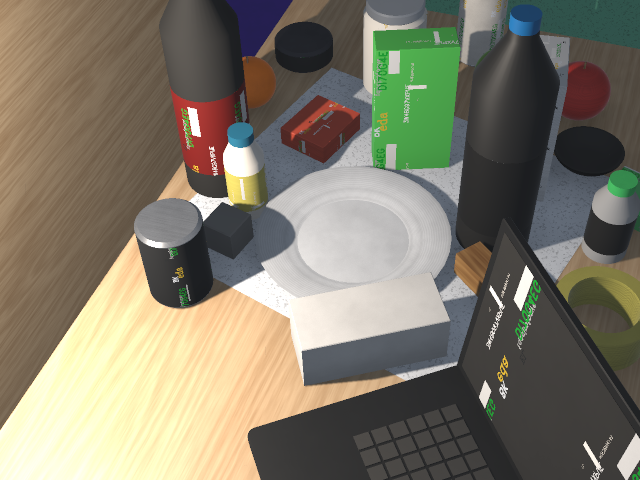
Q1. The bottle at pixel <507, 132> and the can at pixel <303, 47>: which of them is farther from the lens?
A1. The can

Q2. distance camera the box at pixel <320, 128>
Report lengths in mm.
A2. 1215 mm

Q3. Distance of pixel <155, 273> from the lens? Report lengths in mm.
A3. 1014 mm

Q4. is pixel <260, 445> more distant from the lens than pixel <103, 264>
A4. No

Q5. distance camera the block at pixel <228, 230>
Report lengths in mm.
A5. 1078 mm

